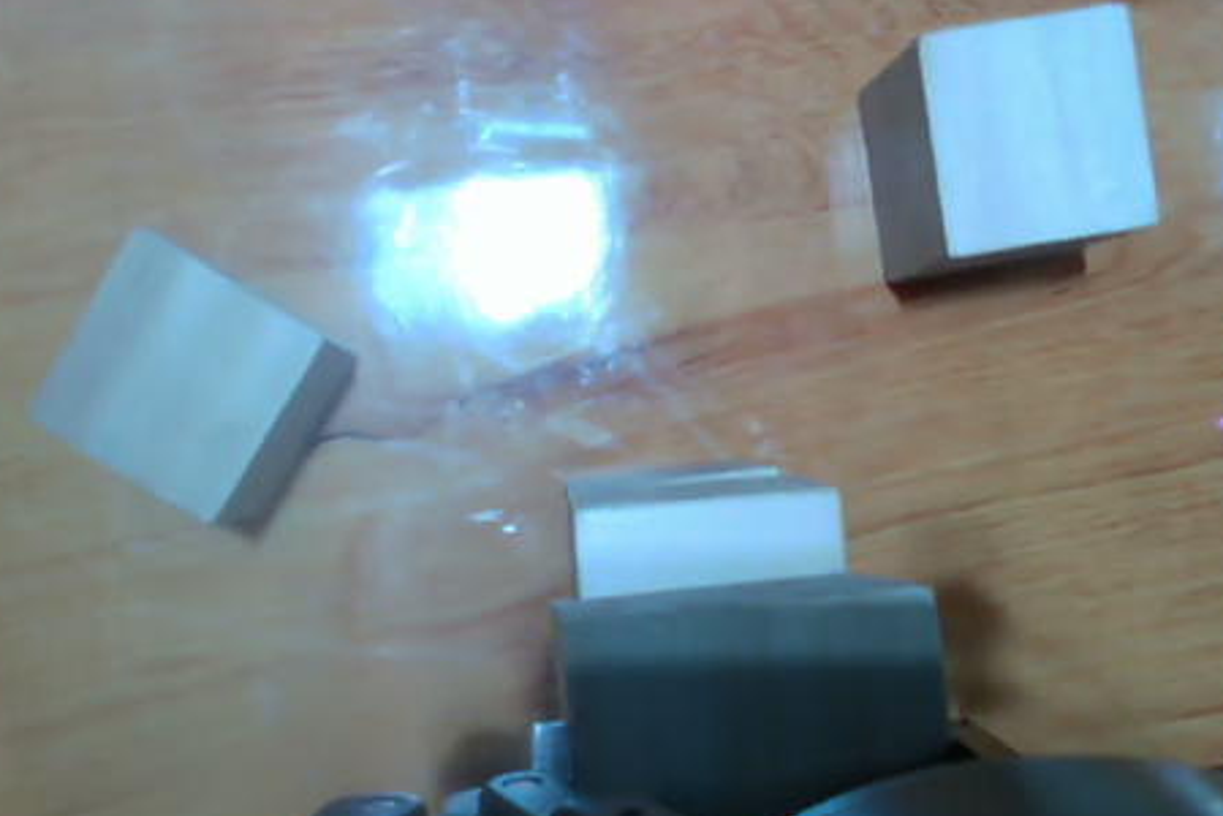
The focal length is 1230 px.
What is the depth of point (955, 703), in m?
0.397
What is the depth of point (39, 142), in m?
0.389
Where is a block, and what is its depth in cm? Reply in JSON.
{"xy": [1004, 118], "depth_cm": 33.3}
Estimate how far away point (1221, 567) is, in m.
0.397
